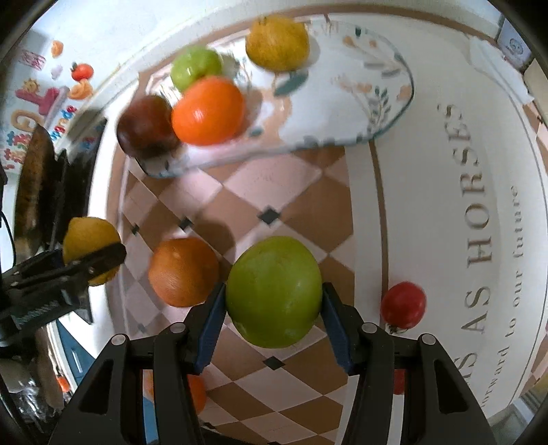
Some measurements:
Could you check if the surface at (x=275, y=243) is closer to the camera than 0.14 m? Reply YES or NO. YES
Could you check if the surface at (x=333, y=255) is closer to the camera than 0.25 m? Reply YES or NO. YES
Could you check if the surface at (x=344, y=403) is closer to the camera than 0.26 m? Reply YES or NO. YES
Could you check if the surface at (x=401, y=310) is closer to the camera than 0.2 m? Reply YES or NO. YES
Could you check if the surface at (x=395, y=218) is closer to the camera than 0.3 m? Reply YES or NO. YES
Could you check if the surface at (x=252, y=186) is closer to the camera than 0.24 m? Reply YES or NO. YES
